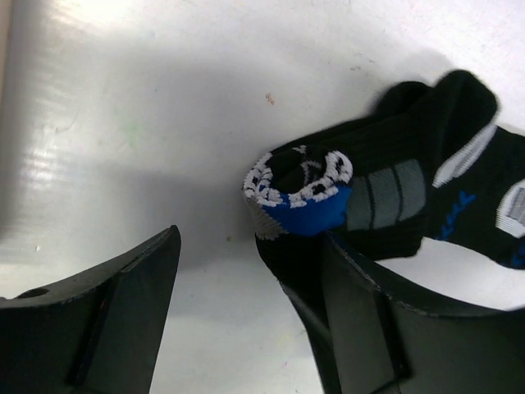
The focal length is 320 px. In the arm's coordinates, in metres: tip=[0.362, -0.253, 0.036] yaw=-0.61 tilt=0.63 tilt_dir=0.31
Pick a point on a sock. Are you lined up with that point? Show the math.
Sock: at (354, 180)
Going straight down, the gripper lands at: (231, 216)
Error right in the picture: about 0.047 m
Error up in the picture: about 0.027 m
Picture right, in the arm's axes = (cos(yaw), sin(yaw)) = (cos(-0.61), sin(-0.61)) = (0.820, -0.573)
Picture up, in the arm's axes = (-sin(yaw), cos(yaw)) = (0.573, 0.820)
Move = error right * picture right + error up * picture up = 0.047 * (0.820, -0.573) + 0.027 * (0.573, 0.820) = (0.054, -0.005) m
Goal = tip + move = (0.362, -0.253) + (0.054, -0.005) = (0.416, -0.258) m
Length of the move = sqrt(0.054^2 + (-0.005)^2) = 0.054 m
Lined up (within 0.02 m)? 0.054 >= 0.02, so no
